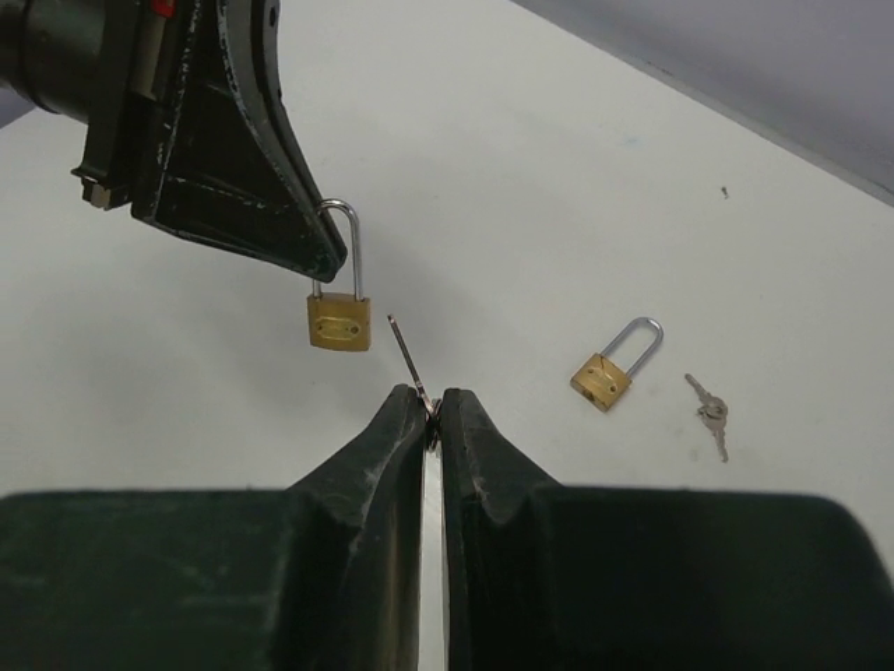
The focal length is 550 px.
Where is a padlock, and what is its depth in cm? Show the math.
Pixel: (601, 380)
Edge pixels: (606, 346), (635, 373)
Size in the image = sqrt((635 - 606)^2 + (373 - 346)^2) = 40 px
Physical size ≈ 2.6 cm
Depth = focal length * physical size / size in the image = 550 * 2.6 / 40 = 35.8 cm
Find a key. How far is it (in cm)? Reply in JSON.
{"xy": [713, 411], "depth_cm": 34.8}
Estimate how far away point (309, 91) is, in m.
0.50
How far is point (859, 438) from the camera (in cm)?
33.7
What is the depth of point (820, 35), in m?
0.41
